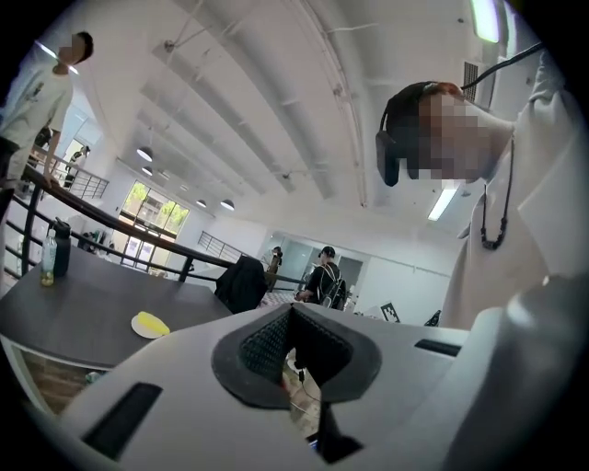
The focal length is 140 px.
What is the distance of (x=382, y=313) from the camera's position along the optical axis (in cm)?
23.8

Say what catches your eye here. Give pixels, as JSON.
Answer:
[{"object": "dark table", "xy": [75, 309]}, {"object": "plate", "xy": [141, 326]}, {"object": "bottle", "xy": [49, 263]}]

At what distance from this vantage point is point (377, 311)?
244 millimetres
